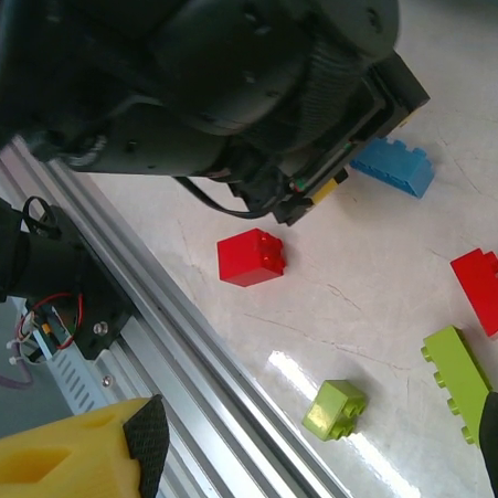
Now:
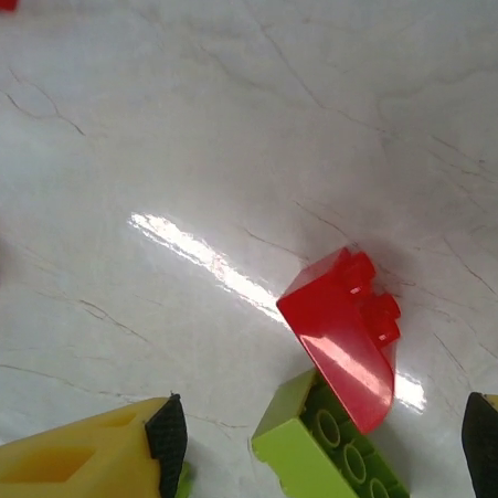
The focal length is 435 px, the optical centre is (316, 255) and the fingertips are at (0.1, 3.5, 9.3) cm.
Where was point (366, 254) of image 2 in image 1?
[496, 259]
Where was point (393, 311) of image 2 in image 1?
out of view
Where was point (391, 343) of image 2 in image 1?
out of view
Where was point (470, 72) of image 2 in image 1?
out of view
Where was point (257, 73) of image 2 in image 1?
[450, 178]
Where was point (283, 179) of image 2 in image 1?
[455, 225]
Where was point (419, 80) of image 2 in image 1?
out of view
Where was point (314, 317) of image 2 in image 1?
[464, 276]
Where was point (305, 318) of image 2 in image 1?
[460, 275]
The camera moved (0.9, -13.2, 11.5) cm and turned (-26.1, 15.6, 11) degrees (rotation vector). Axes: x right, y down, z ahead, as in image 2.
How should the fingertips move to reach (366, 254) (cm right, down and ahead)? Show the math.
Same point in image 1: (496, 259)
Lens distortion: small
With the camera's turn undone = (496, 259) rotated by (26.1, -15.6, -11) degrees = (358, 28)
Parallax in y = 28 - 254 = -226 px
Pixels from centre = 28 - 255 = -227 px
Depth = (focal length * move down - pixels from centre * move ahead) / parallax = (435 * (-13.2) - (-227) * 11.5) / (-226) = (-5742 - (-2610.5)) / (-226) = -3131.5 / (-226) = 13.9 cm
Right of the camera = (x - centre x) * depth / focal length = (366 - 316) * 13.9 / 435 = 1.6 cm
Down from the camera = (y - centre y) * depth / focal length = (254 - 255) * 13.9 / 435 = 0.0 cm
Offset = (right, down, depth) - fingertips = (1.6, 0.0, 13.9) - (0.1, 3.5, 9.3) = (1.5, -3.5, 4.6) cm
Would closing now pinch that exact spot? no
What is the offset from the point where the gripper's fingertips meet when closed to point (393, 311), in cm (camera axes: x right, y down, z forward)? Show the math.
Same point in image 1: out of view, so can't triangulate
Depth by eye: about 13.4 cm
Right of the camera = (x - centre x) * depth / focal length = (393 - 316) * 13.4 / 435 = 2.4 cm
Down from the camera = (y - centre y) * depth / focal length = (311 - 255) * 13.4 / 435 = 1.7 cm
Offset = (right, down, depth) - fingertips = (2.4, 1.7, 13.4) - (0.1, 3.5, 9.3) = (2.3, -1.8, 4.1) cm
Would closing now pinch that exact spot? no
